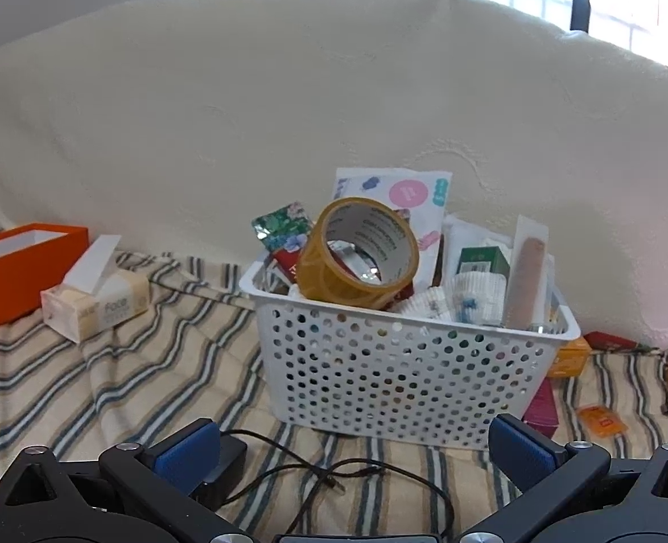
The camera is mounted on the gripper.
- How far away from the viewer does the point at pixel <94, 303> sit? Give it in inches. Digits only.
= 19.7
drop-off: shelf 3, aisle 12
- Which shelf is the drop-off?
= Shelf 3
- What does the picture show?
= A white basket full of assorted items, with a roll of tape on top, sits on striped fabric in front of a robot gripper.
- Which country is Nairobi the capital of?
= Kenya
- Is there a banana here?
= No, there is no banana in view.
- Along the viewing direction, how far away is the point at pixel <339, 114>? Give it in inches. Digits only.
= 24.6
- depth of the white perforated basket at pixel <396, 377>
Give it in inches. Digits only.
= 13.9
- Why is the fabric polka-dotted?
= It isn't; it's striped.
